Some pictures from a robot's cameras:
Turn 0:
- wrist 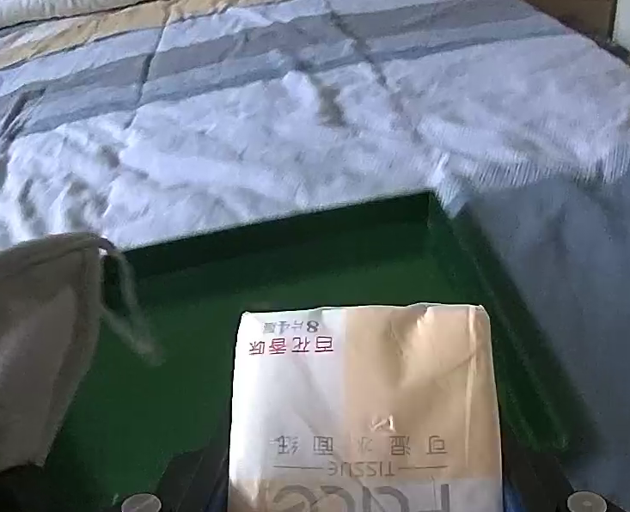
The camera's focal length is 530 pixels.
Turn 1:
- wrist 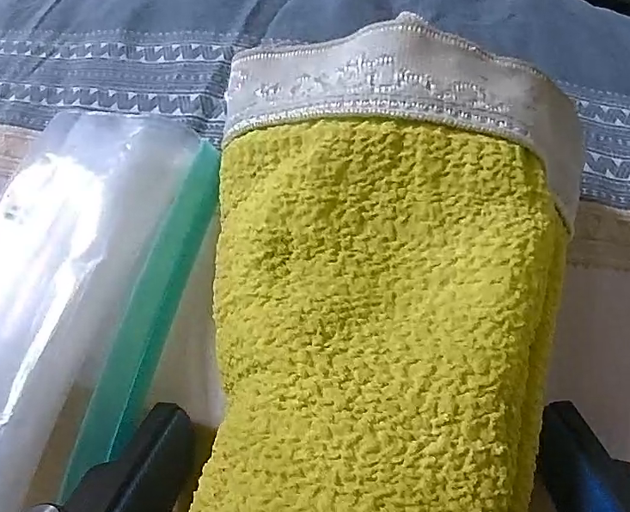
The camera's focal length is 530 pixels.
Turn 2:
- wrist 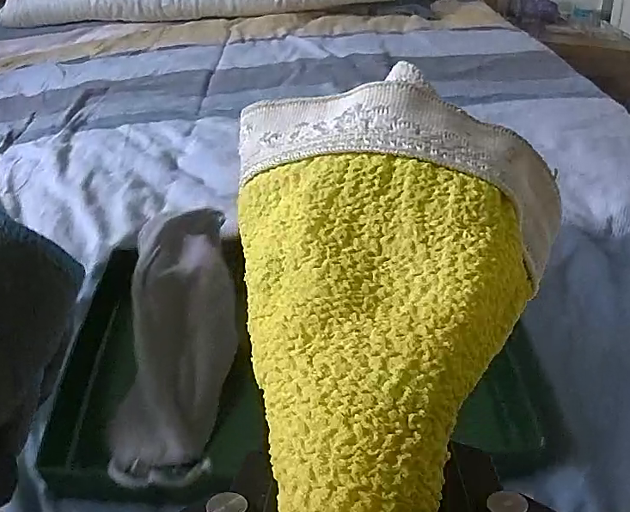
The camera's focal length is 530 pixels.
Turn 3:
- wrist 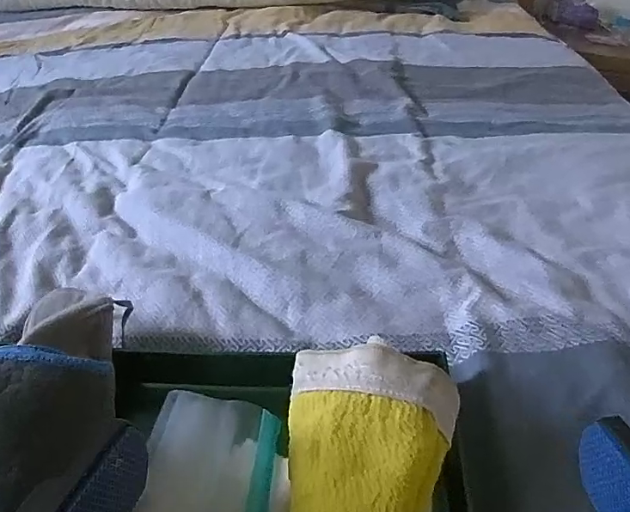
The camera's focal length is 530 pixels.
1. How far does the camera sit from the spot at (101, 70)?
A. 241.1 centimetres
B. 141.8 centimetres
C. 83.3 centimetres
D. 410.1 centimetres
C
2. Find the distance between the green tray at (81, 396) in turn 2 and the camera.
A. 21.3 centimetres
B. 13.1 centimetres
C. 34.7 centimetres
C
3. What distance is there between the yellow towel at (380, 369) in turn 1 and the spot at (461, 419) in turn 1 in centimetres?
1.5 centimetres
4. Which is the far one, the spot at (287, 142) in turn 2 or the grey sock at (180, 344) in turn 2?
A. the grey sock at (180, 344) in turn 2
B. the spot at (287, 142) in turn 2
A
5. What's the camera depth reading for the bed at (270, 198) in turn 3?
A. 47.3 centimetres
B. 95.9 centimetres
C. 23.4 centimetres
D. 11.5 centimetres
A
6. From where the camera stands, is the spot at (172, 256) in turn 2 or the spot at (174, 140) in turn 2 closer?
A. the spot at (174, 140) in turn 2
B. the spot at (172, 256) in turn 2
B
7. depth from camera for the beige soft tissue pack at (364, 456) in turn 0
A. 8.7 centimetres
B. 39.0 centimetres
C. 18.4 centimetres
A
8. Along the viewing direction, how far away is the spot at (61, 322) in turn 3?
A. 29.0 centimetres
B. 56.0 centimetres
A
